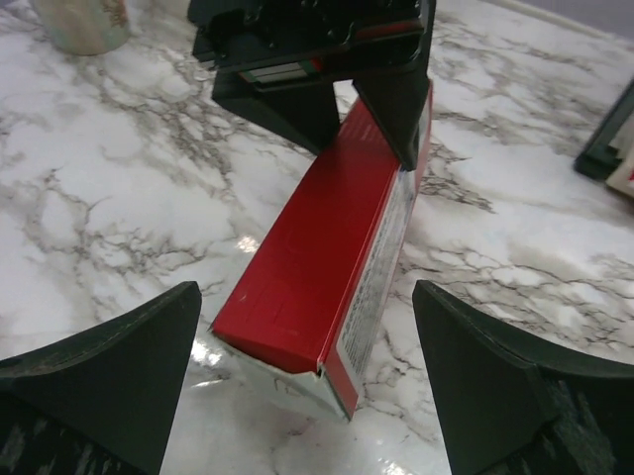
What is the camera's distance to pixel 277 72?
126 mm

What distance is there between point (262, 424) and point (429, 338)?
12.2 cm

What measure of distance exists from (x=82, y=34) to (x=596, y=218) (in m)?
0.472

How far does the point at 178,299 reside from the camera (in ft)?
0.423

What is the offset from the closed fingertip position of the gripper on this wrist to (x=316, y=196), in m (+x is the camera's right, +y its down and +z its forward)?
(0.005, -0.038, 0.013)

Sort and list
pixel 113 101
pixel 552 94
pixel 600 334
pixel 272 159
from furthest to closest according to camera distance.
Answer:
pixel 552 94 → pixel 113 101 → pixel 272 159 → pixel 600 334

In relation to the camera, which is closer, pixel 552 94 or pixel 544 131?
pixel 544 131

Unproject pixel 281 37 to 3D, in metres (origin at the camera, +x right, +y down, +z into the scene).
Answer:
(-0.011, -0.061, 0.116)

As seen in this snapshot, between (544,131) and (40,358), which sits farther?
(544,131)

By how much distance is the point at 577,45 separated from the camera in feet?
1.437

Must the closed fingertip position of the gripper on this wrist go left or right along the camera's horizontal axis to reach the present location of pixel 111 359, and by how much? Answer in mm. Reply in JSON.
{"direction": "left", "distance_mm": 41}

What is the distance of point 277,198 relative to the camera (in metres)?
0.291

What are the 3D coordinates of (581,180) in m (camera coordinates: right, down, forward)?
(0.216, -0.049, 0.318)

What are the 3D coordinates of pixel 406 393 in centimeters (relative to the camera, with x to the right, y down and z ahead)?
(4.9, 8.7, 21.9)

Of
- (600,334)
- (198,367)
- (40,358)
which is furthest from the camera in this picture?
(600,334)

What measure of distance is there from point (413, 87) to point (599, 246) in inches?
9.58

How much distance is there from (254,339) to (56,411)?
5.8 cm

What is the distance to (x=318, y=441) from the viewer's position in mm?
203

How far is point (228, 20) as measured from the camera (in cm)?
12.3

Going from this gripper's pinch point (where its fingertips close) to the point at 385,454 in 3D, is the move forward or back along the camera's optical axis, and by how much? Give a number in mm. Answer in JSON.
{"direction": "forward", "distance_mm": 52}

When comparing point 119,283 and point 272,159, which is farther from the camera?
point 272,159

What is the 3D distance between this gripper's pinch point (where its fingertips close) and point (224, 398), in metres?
0.103

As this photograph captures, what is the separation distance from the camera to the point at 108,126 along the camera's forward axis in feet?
1.070

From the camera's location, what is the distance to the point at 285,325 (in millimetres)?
123

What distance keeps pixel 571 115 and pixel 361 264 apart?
0.345m

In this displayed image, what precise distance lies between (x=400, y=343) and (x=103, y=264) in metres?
0.198

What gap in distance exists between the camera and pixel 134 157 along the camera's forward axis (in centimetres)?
30.8
